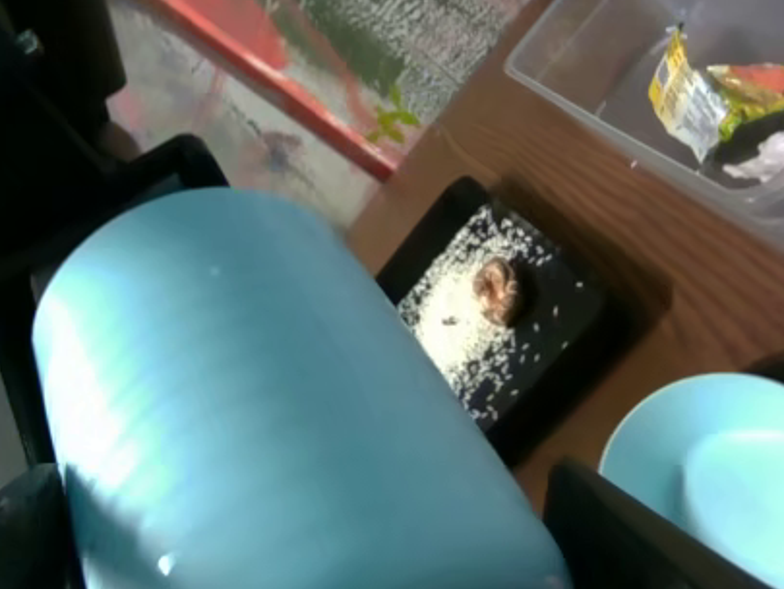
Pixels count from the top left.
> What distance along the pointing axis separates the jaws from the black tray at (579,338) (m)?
0.293 m
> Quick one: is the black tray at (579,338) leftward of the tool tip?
no
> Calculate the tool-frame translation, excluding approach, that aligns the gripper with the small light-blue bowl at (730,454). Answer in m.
0.226 m right / 0.153 m down
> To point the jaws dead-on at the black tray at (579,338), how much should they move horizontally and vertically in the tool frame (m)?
0.177 m right / 0.135 m down
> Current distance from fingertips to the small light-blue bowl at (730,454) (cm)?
33.7 cm
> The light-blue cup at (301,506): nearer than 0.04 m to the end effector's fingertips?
yes
